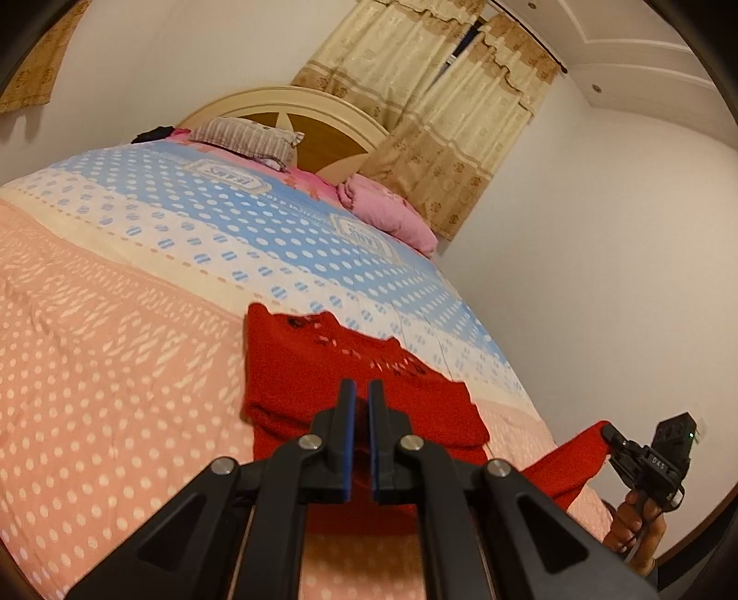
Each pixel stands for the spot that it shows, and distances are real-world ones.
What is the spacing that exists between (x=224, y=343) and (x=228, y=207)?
475 millimetres

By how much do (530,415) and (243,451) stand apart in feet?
2.472

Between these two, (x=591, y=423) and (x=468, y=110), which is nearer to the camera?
(x=591, y=423)

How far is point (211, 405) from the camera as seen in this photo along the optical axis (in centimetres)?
25.0

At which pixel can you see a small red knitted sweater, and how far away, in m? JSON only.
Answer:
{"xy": [323, 369], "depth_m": 0.350}

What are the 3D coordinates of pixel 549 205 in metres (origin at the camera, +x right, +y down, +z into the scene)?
(1.482, -0.853, 1.721)

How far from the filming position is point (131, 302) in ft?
0.889

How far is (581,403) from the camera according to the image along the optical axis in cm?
116.6

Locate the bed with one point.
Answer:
(116, 323)

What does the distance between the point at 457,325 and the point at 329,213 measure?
0.671 meters

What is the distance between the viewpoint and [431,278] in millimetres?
1178

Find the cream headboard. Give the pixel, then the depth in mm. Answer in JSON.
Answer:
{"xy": [295, 106], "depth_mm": 1364}

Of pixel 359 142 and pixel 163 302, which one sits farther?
pixel 359 142

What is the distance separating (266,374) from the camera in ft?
0.950

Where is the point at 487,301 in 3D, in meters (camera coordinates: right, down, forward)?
(1.039, -0.107, 2.129)

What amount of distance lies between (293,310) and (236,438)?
9.93 inches

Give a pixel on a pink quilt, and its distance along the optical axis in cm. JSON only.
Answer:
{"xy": [392, 213], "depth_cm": 138.2}

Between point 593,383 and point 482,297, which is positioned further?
point 482,297

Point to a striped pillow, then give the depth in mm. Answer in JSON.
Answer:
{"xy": [245, 136], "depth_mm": 1207}

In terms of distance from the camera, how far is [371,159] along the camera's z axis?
1597mm

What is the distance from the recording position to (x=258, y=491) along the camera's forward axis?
0.202ft

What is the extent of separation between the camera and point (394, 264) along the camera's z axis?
3.305ft
